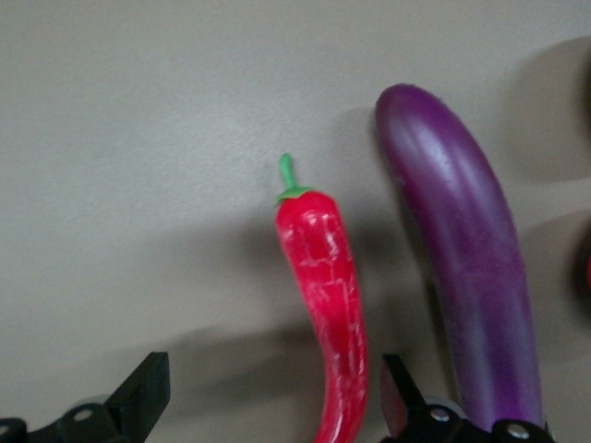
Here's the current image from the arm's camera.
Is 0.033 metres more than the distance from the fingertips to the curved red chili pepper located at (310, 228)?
No.
